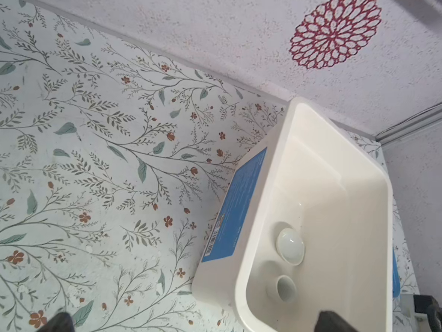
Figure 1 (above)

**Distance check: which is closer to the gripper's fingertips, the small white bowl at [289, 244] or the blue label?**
blue label

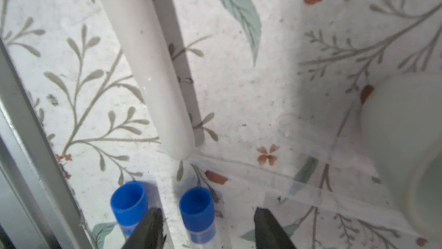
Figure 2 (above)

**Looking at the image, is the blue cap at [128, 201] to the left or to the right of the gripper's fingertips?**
left

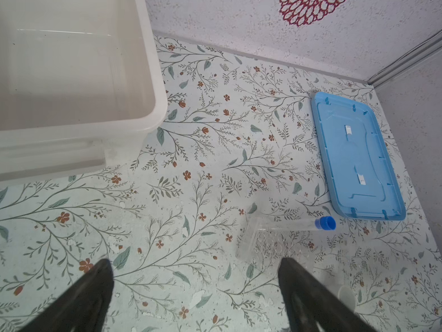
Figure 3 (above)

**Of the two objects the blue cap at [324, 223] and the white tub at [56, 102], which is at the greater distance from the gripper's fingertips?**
white tub

